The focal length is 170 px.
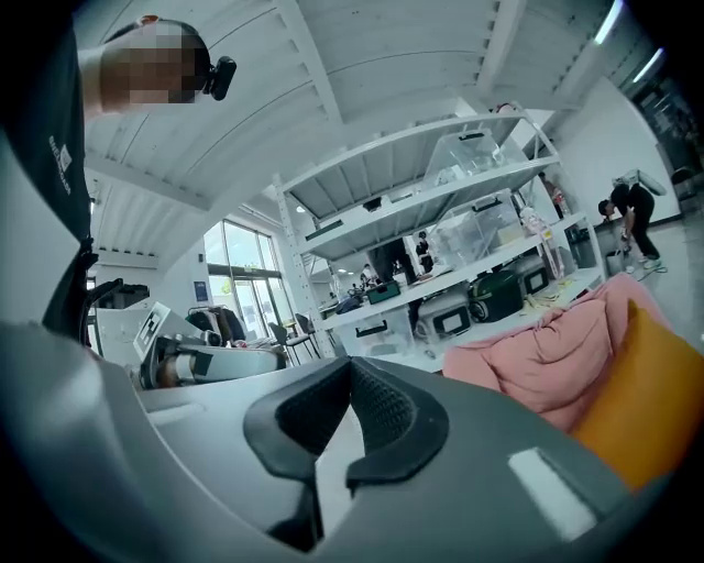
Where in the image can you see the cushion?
(648,401)

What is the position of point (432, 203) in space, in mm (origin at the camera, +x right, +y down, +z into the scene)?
(504, -441, 928)

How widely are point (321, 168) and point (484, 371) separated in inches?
45.37

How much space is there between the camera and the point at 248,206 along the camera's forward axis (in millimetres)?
4794

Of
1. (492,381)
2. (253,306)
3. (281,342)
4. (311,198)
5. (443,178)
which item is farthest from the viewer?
(253,306)

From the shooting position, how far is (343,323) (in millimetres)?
808

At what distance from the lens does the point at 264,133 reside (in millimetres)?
1289

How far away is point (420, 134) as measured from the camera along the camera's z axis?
0.791m

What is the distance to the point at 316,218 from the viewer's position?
1464 mm

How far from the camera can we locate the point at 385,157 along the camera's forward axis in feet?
3.190

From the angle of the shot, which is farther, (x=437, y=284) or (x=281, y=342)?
(x=281, y=342)

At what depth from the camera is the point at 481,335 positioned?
0.751m

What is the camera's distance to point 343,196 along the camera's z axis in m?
1.294

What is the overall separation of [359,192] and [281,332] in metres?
2.121

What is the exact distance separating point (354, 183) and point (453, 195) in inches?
27.55

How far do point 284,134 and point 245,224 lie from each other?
5.000 metres

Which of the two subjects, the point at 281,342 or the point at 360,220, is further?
the point at 281,342

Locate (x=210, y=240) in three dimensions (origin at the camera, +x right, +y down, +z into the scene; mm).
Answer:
(-3910, -957, 3749)
